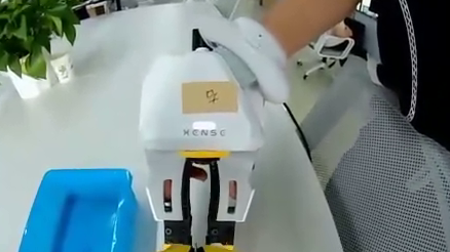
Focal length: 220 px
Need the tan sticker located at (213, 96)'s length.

around 0.024m

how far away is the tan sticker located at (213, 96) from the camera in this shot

I'd estimate 0.093m.

